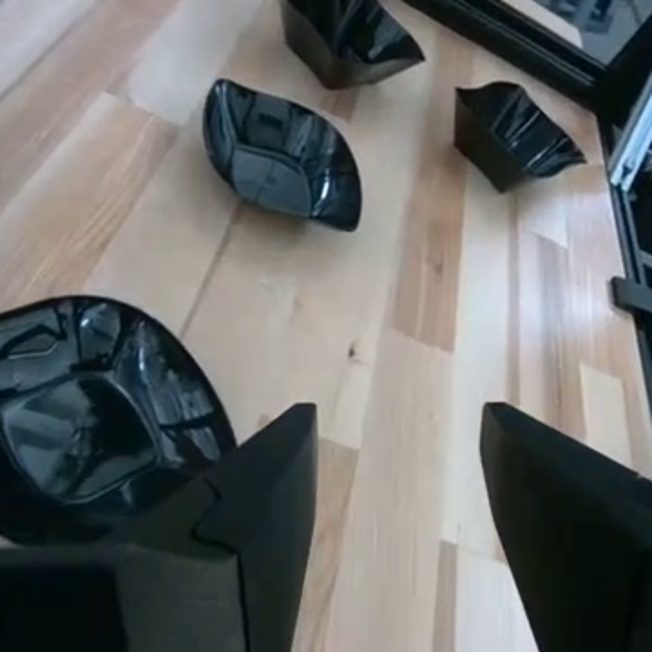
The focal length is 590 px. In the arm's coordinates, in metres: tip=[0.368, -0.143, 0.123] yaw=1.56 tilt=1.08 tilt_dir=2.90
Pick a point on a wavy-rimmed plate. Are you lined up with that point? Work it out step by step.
Wavy-rimmed plate: at (67, 417)
Where the gripper would land if lowered vertically: (230, 606)
Offset right in the image ≈ -0.066 m
Offset up in the image ≈ 0.043 m
Image right, in the arm's axes = (cos(yaw), sin(yaw)) = (cos(1.56), sin(1.56)) = (0.011, 1.000)
Image up, in the arm's axes = (-sin(yaw), cos(yaw)) = (-1.000, 0.011)
Move = offset right * image right + offset up * image up = -0.066 * (0.011, 1.000) + 0.043 * (-1.000, 0.011) = (-0.044, -0.066) m
Goal = tip + move = (0.368, -0.143) + (-0.044, -0.066) = (0.324, -0.209) m
Distance to move = sqrt((-0.044)^2 + (-0.066)^2) = 0.079 m
Lined up (within 0.02 m)? 0.079 >= 0.02, so no
